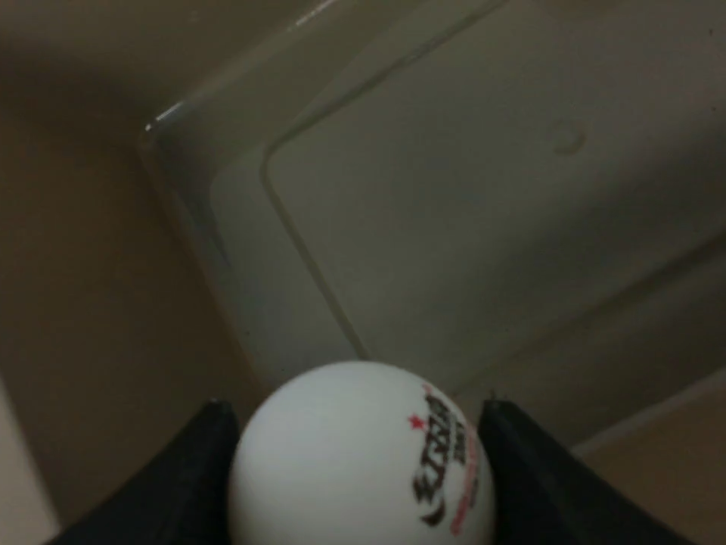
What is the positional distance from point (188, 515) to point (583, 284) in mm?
146

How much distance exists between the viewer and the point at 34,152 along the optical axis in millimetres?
182

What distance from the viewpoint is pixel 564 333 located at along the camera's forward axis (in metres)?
0.20

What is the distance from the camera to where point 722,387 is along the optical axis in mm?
186

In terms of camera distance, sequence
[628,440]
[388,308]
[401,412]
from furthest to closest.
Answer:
1. [388,308]
2. [628,440]
3. [401,412]

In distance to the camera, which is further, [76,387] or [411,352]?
[411,352]

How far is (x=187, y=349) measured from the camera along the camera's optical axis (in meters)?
0.19

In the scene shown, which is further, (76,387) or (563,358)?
(563,358)

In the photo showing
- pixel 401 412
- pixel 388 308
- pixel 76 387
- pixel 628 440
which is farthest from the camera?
pixel 388 308

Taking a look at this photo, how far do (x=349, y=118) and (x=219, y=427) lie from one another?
0.462 ft

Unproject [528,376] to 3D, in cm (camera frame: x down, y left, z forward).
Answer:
(3.0, -4.7, 19.7)

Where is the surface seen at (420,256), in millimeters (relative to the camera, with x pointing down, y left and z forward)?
(-5, -18, 210)

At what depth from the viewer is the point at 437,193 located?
212 mm

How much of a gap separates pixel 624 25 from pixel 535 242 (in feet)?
0.23

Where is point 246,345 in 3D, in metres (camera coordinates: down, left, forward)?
(0.023, 0.037, 0.216)

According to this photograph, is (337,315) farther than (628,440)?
Yes

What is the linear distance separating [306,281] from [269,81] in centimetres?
6.9

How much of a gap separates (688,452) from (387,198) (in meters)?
0.11

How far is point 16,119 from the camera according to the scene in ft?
0.59

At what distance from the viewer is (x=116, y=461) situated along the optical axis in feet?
0.47

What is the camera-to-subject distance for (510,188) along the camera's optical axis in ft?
0.68

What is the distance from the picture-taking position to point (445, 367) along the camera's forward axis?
0.20 metres
